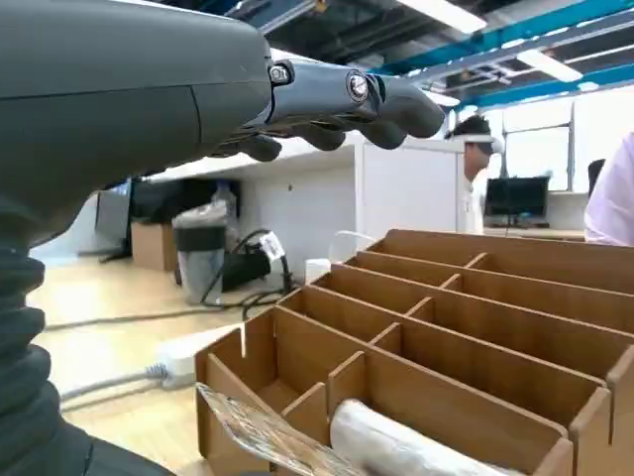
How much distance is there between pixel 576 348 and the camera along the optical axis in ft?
0.524

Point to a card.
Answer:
[267,437]

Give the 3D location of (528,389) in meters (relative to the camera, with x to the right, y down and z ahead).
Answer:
(0.076, 0.054, 0.152)

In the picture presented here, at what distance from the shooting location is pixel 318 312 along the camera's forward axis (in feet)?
0.876

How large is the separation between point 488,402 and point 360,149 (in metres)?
0.413

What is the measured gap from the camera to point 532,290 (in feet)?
0.656

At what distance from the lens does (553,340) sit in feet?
0.548

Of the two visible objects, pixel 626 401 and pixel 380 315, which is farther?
pixel 380 315

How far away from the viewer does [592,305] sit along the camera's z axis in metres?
0.176

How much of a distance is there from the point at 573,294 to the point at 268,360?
17.5 cm

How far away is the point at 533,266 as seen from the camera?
0.229 m

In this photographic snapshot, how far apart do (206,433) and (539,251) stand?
0.698 ft

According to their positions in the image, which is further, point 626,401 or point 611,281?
point 611,281

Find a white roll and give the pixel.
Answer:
[391,445]

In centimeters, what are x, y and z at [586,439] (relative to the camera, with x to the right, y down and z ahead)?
(7.8, 5.8, 12.1)

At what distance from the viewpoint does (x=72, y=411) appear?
320mm

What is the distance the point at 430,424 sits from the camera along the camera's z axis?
6.45 inches

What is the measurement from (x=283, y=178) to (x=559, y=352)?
0.742m
